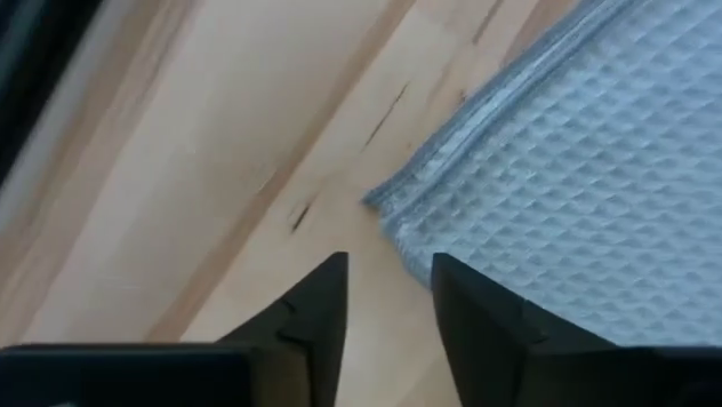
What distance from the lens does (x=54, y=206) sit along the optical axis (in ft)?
0.453

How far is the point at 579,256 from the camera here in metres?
0.128

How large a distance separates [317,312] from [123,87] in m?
0.117

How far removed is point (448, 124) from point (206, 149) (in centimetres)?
8.6

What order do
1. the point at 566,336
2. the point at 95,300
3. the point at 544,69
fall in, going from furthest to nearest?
the point at 95,300 > the point at 544,69 > the point at 566,336

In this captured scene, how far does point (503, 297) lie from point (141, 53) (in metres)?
0.140

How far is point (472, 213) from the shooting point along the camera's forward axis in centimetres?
12.9

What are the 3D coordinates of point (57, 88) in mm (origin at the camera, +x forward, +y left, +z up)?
(133, 109, 41)

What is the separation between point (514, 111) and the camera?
4.88 inches

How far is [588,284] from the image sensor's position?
129 millimetres

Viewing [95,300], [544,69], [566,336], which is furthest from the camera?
[95,300]

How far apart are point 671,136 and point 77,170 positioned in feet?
0.685

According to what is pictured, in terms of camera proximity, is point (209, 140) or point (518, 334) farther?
point (209, 140)

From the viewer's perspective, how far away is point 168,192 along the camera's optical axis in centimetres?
13.5

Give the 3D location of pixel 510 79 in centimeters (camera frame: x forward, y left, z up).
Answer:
(12.3, -5.0, 4.1)

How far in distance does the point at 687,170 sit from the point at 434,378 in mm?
113

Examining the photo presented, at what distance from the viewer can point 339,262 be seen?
96 millimetres

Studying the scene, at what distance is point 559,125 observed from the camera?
12.3 centimetres

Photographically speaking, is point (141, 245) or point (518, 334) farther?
point (141, 245)

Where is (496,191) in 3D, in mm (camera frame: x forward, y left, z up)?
(127, -47, 4)

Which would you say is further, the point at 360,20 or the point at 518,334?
the point at 360,20

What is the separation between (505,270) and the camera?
0.131 m

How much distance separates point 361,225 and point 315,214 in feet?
0.055
